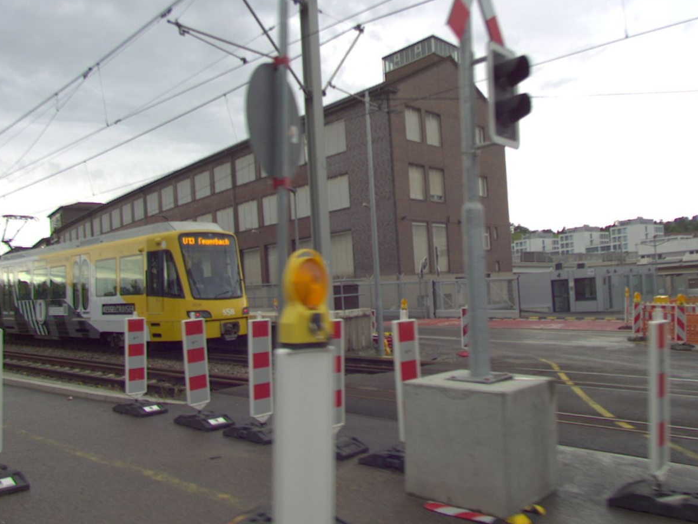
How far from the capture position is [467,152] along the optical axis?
4.50 m

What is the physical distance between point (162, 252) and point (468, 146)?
13411 millimetres

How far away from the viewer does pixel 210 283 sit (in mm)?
16868

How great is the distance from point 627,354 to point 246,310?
1053cm

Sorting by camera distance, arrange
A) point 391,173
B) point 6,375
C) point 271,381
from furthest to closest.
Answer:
point 391,173, point 6,375, point 271,381

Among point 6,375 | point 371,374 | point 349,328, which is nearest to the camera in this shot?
point 349,328

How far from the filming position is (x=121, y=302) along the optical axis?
17.8 m

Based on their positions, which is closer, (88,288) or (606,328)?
(88,288)

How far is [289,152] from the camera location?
3.07 meters

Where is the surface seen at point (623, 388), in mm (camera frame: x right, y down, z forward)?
(4146, 1853, 8775)

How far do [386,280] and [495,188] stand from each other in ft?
53.3

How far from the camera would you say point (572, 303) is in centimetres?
3814

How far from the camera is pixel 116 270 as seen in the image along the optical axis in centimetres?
1802

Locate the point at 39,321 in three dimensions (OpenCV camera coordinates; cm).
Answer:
(-1179, 221, 2236)

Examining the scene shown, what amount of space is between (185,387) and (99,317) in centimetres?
859

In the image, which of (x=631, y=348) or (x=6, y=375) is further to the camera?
(x=631, y=348)

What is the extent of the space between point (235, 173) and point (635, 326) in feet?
140

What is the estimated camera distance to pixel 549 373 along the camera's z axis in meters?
10.5

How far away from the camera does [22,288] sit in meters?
24.1

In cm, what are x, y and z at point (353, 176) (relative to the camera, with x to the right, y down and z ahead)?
(41, -648, 4633)

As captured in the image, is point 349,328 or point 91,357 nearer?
point 349,328

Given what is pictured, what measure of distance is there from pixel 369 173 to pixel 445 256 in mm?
30030

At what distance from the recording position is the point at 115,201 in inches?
3083
